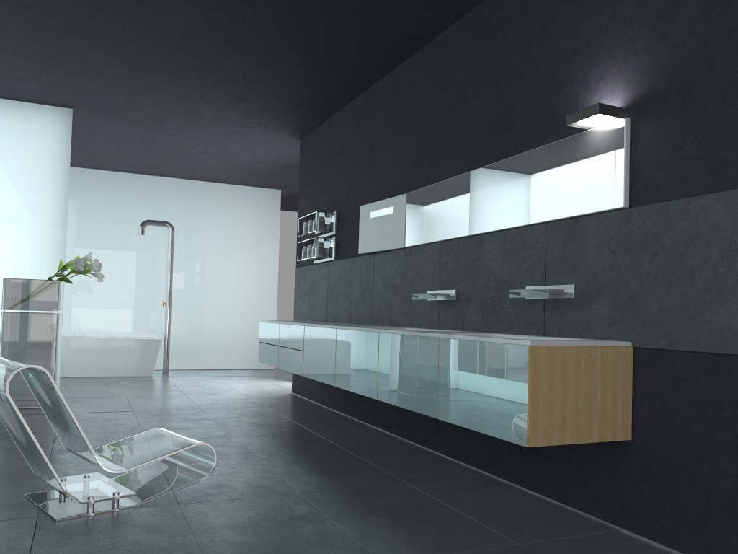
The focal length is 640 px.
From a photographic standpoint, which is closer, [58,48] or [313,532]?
[313,532]

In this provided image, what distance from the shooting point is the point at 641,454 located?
141 inches

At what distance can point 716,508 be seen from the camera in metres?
3.16

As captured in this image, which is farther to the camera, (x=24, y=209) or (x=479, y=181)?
(x=24, y=209)

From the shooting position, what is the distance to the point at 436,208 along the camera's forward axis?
573 centimetres

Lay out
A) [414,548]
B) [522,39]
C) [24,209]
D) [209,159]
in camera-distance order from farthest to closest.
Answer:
1. [209,159]
2. [24,209]
3. [522,39]
4. [414,548]

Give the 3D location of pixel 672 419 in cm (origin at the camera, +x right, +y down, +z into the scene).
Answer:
(162, 69, 341)

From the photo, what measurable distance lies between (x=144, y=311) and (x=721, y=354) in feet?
36.0

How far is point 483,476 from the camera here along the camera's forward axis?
190 inches

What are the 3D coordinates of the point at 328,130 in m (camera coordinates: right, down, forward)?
(-0.54, -2.13, 8.53)

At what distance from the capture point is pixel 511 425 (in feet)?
11.4

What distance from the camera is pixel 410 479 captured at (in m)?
4.68

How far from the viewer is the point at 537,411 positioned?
11.1ft

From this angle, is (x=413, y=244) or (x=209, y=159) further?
(x=209, y=159)

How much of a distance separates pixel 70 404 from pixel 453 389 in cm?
566

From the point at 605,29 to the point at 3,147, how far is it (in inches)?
287

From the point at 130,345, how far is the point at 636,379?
30.7ft

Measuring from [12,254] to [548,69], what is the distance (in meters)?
6.86

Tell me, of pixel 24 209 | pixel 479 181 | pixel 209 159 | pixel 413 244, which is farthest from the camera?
pixel 209 159

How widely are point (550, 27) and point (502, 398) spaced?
8.69 feet

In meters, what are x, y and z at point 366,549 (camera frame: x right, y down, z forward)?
(-0.01, 1.32, 3.26)

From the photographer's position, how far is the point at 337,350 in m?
5.85

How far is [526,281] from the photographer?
4.55 m
